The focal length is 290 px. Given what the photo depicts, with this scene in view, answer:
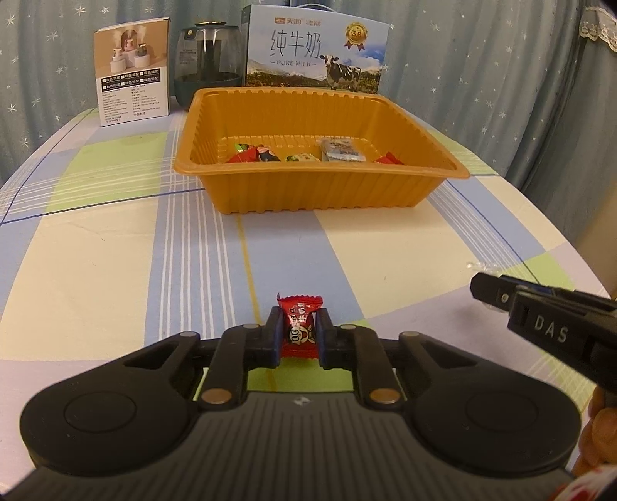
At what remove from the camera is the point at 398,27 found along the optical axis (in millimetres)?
587

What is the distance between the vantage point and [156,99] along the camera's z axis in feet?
1.35

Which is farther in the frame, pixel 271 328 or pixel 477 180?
pixel 477 180

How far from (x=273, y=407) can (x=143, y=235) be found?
21.5 centimetres

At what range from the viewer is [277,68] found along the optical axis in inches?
17.51

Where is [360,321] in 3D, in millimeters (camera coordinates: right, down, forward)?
(41, 53, 189)

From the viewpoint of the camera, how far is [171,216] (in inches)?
9.61

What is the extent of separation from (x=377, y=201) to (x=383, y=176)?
0.04 m

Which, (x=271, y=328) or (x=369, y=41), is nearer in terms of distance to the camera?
(x=271, y=328)

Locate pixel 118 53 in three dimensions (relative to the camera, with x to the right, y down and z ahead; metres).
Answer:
(-0.302, -0.317, 0.325)

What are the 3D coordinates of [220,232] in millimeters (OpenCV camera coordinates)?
(-68, -10, 236)

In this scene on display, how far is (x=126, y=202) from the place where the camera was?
251 millimetres

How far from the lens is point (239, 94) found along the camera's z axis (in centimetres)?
32.9

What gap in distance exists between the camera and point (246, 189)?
0.23m

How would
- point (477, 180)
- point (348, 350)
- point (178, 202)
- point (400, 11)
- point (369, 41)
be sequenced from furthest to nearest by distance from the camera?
point (400, 11)
point (369, 41)
point (477, 180)
point (178, 202)
point (348, 350)

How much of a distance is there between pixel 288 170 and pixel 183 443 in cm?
18.7

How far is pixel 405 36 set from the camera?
2.029ft

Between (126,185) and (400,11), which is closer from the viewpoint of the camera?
(126,185)

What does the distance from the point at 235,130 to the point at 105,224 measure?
0.689 feet

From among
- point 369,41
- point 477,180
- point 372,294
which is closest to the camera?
point 372,294

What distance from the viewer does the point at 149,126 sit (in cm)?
39.4

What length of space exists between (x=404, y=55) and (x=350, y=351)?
0.87 meters

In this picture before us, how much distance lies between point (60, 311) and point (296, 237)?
0.671 feet
